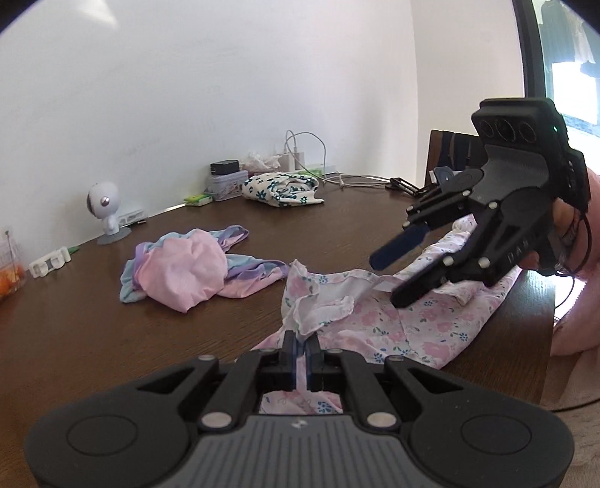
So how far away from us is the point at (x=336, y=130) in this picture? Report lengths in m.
0.999

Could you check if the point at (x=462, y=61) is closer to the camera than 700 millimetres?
No.

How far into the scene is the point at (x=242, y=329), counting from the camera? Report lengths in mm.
263

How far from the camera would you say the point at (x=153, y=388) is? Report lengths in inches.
2.7

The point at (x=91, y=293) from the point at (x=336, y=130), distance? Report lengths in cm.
94.4

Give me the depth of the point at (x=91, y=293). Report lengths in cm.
33.0

